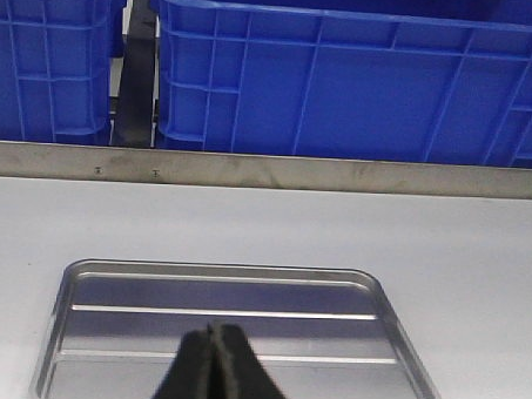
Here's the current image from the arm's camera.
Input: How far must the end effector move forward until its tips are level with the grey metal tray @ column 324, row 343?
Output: Estimated 23.8 centimeters.
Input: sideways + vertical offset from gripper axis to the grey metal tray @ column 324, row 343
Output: Move the gripper 7.7 centimeters right and 14.8 centimeters down.
